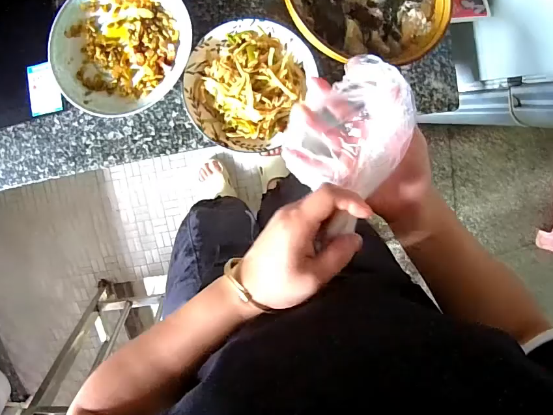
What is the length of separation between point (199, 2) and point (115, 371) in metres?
0.44

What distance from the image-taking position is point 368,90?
366 mm

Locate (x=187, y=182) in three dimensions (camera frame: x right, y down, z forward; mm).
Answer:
(-283, -79, 1259)

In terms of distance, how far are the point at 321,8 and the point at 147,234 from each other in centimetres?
105.9

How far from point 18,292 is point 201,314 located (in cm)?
128.2

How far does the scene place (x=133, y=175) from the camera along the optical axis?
123.1 centimetres

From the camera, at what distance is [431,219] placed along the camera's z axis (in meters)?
0.35

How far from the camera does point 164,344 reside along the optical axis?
32.1cm

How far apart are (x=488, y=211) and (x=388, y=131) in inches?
53.33

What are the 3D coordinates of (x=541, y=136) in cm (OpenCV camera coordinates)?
(112.4, -29.3, 141.6)

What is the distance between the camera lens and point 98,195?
1.22 meters

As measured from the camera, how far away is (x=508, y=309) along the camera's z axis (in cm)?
31.3

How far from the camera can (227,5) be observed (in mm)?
463

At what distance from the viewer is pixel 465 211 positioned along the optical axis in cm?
143.0

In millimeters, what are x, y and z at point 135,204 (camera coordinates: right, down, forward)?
(-462, -9, 1261)

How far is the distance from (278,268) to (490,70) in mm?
483

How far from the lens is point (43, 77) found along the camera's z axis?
0.44 meters
